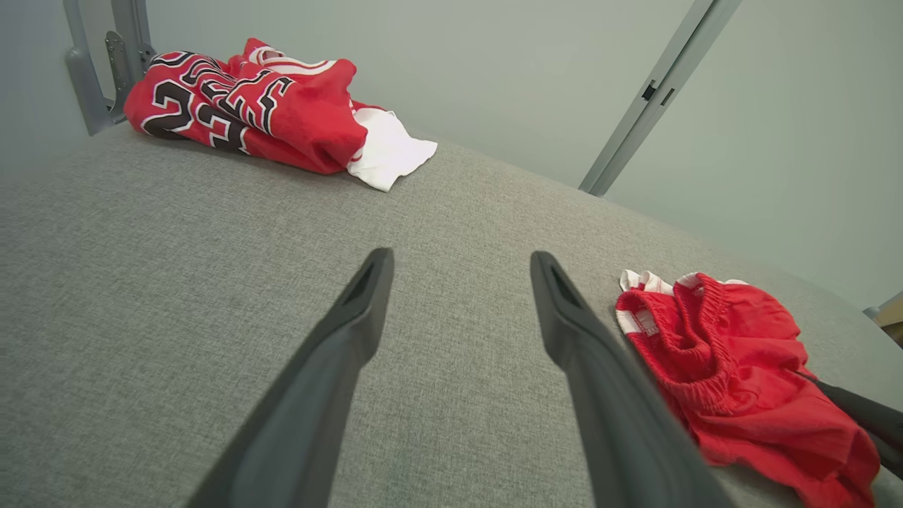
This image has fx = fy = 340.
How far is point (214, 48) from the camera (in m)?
0.574
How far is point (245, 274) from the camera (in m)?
0.198
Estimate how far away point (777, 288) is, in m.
0.414
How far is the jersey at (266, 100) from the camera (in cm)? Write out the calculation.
True size ~ 16.5 cm
Edge pixels: (146, 75), (355, 120)
Size in the image = sqrt((355 - 146)**2 + (120 - 75)**2) = 214 px
Depth = focal length * true size / size in the image = 340 * 16.5 / 214 = 26.2 cm
